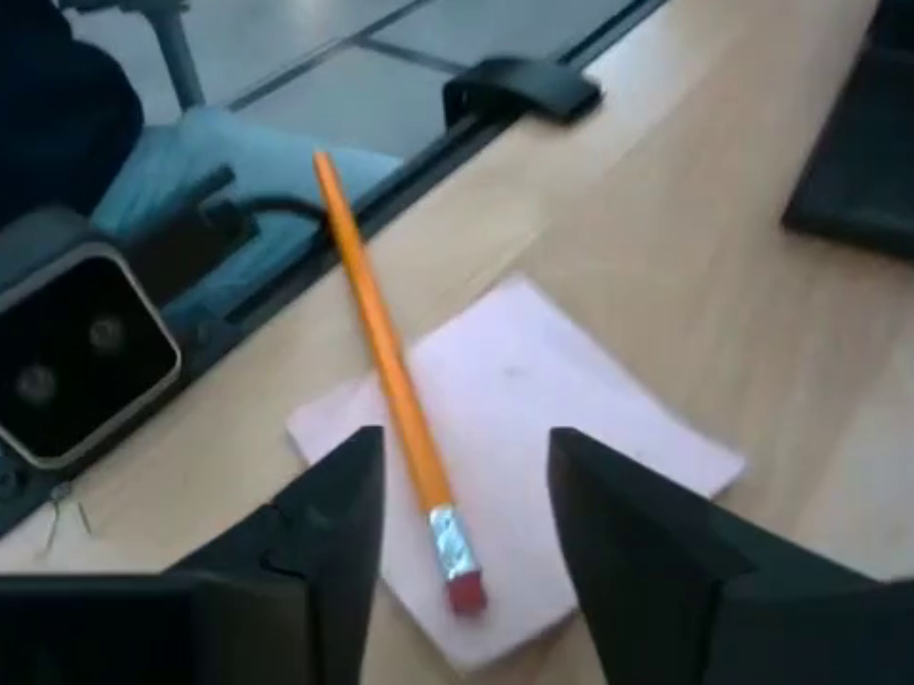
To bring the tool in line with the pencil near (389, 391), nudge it left.
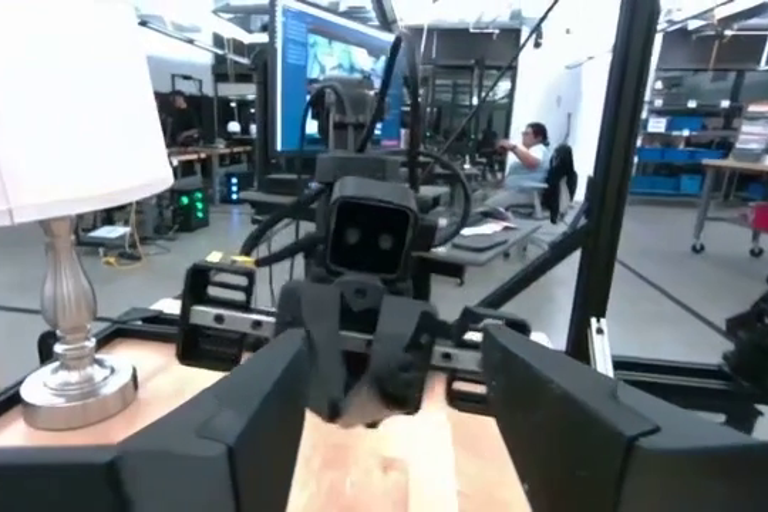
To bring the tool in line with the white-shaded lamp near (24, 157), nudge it left.
